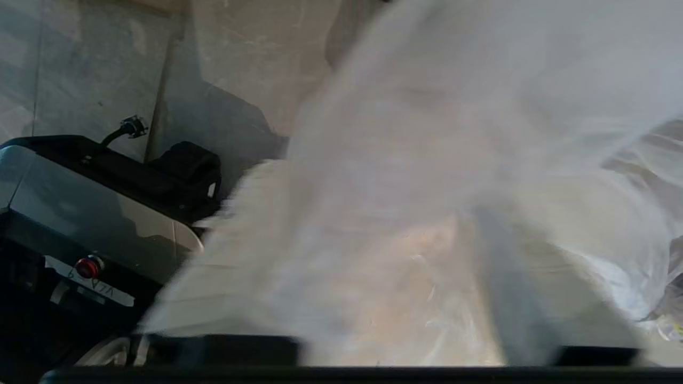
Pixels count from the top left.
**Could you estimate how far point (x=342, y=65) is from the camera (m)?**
0.542

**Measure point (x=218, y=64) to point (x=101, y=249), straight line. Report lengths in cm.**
33.3

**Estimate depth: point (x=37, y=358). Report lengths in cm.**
34.3

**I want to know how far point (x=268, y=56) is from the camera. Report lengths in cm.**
55.7

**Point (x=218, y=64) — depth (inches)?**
22.6

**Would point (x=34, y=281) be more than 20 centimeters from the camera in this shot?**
Yes

